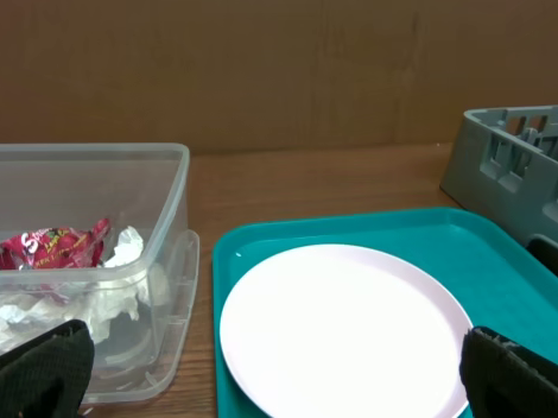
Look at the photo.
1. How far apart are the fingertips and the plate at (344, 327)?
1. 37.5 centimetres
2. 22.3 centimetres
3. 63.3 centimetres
2. 22.3 centimetres
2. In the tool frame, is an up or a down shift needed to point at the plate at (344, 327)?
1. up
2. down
2. down
